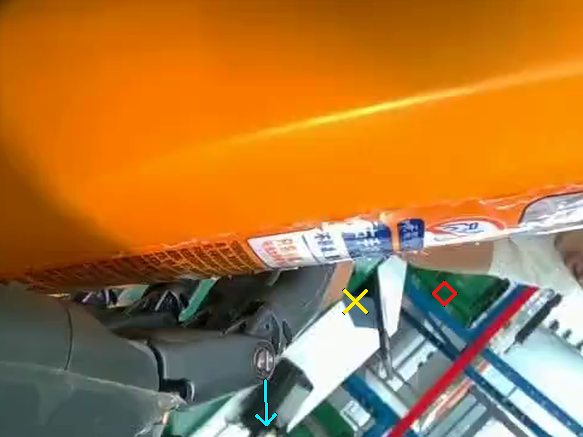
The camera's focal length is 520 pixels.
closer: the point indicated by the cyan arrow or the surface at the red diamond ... the point indicated by the cyan arrow
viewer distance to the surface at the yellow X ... 36 in
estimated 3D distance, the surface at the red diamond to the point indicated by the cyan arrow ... 76 in
